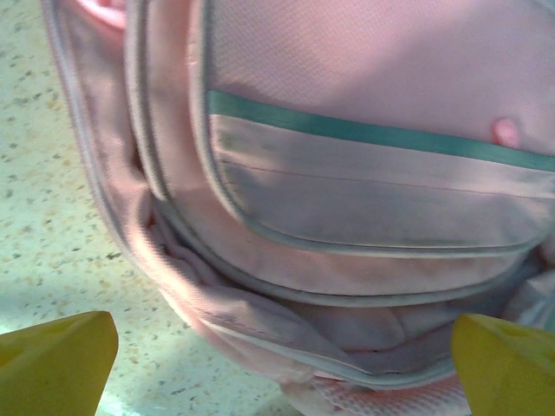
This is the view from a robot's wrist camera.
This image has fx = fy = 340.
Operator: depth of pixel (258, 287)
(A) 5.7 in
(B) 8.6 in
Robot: (A) 5.7 in
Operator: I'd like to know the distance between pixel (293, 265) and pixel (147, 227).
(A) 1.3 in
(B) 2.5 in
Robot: (B) 2.5 in
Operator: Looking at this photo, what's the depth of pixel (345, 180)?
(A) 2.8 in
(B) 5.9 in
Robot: (B) 5.9 in
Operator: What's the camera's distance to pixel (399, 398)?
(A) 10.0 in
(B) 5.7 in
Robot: (B) 5.7 in
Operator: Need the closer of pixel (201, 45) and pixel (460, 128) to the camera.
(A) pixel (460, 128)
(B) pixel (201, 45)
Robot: (B) pixel (201, 45)
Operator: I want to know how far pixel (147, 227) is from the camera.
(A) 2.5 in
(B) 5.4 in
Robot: (B) 5.4 in
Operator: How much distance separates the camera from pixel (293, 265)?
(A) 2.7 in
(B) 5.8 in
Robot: (B) 5.8 in
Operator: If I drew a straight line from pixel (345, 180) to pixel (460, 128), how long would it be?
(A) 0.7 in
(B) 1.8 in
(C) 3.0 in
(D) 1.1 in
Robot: (C) 3.0 in
